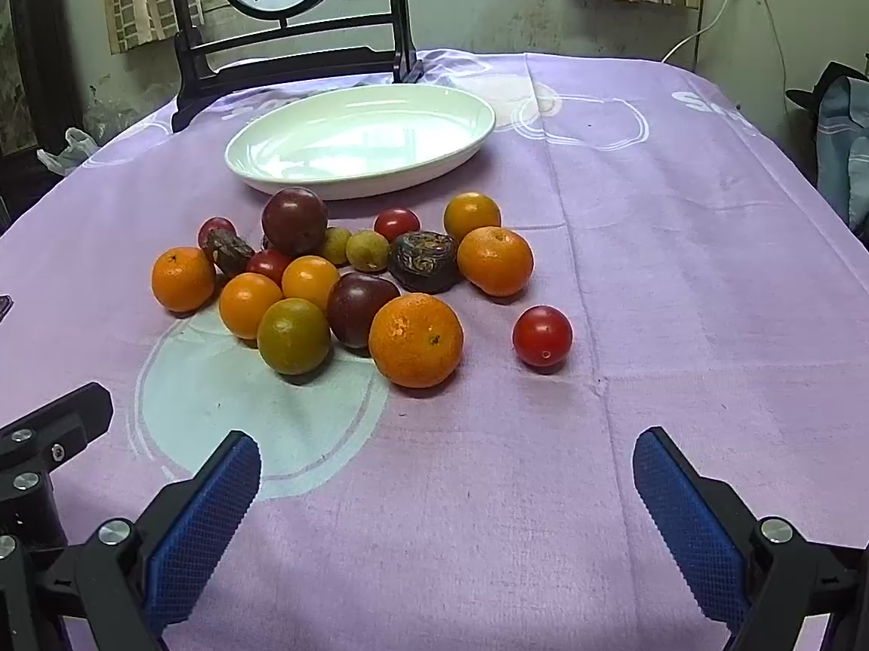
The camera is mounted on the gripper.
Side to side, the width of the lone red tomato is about thirty millimetres.
